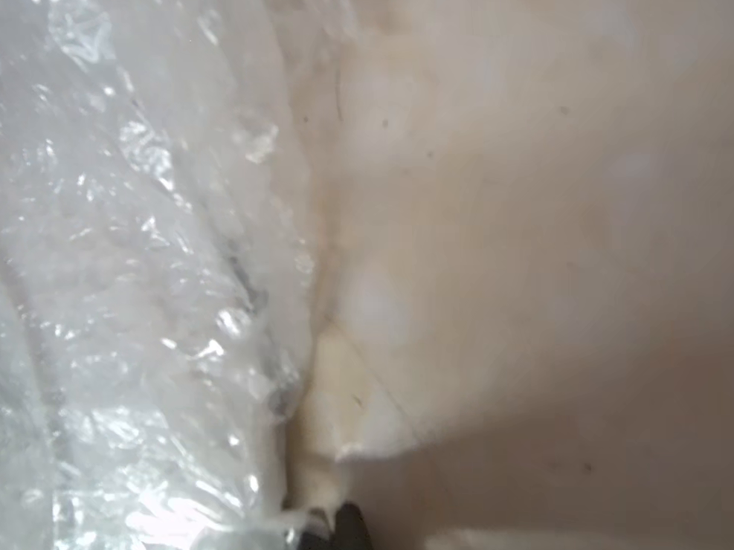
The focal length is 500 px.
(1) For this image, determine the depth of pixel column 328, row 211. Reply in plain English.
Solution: Seen from the camera, pixel column 328, row 211 lies at a depth of 8.8 cm.
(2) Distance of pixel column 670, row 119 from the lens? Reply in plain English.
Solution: In camera coordinates, pixel column 670, row 119 has a depth of 6.6 cm.
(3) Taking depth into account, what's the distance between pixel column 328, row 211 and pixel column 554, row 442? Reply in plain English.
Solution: The straight-line distance between pixel column 328, row 211 and pixel column 554, row 442 is 4.9 cm.
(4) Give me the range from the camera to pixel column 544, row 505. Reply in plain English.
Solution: The distance from the camera to pixel column 544, row 505 is 7.9 cm.
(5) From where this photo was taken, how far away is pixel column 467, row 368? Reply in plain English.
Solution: From the viewpoint of this photo, pixel column 467, row 368 is 8.2 cm away.
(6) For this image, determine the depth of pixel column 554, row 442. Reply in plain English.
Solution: The distance between the lens and pixel column 554, row 442 is 7.7 cm.
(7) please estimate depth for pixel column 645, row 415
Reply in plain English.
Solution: The distance between the lens and pixel column 645, row 415 is 7.1 cm.
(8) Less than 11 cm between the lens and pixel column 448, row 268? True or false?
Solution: True.
